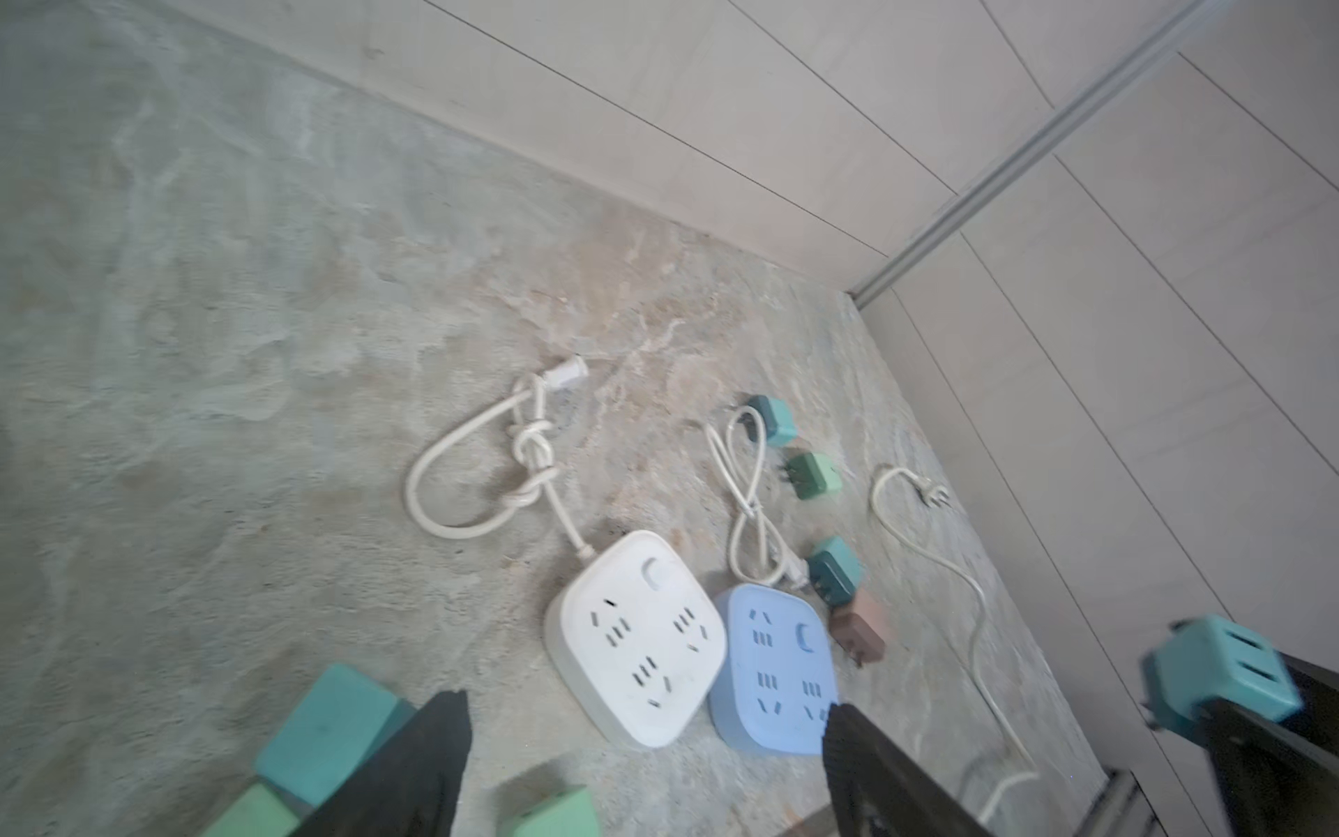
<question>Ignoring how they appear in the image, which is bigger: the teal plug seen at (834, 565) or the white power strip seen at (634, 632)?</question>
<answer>the white power strip</answer>
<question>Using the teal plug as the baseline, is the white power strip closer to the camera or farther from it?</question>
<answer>closer</answer>
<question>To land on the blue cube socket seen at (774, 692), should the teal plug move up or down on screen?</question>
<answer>down</answer>
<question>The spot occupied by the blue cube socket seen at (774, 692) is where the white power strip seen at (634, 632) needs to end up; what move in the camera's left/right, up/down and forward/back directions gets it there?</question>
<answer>right: 90mm, down: 50mm, forward: 36mm</answer>
